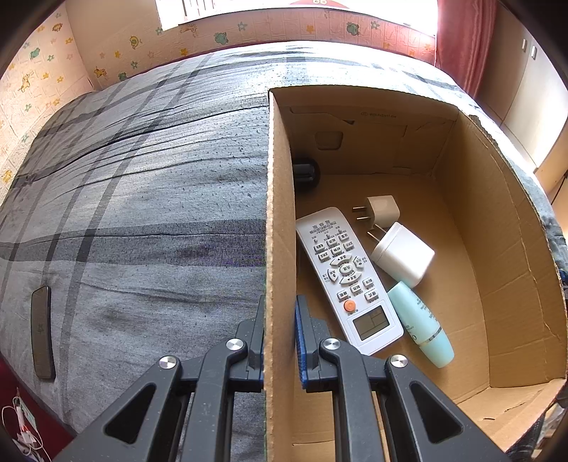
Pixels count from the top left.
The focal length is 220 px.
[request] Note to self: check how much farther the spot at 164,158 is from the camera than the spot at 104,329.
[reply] Looks like 12.5cm.
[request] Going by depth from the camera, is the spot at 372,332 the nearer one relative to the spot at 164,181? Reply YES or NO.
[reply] YES
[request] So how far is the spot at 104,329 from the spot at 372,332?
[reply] About 27.1cm apart.
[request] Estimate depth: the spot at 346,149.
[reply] About 22.3cm from the camera.
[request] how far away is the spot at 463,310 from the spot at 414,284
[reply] Just about 8.2cm.
